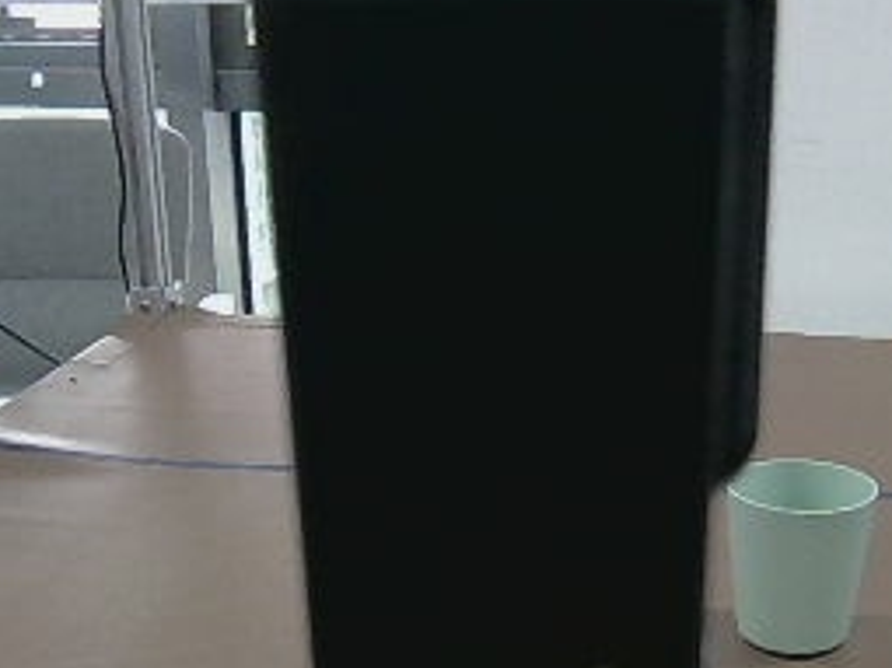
<question>To slide the green cup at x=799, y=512 toward the centre of the photo, which side of it should you push on, right or left?</question>
<answer>right</answer>
<question>Stitching this image onto the right end of a panorama, would the green cup sit nearer the stitch line than the far edge?</question>
<answer>no</answer>
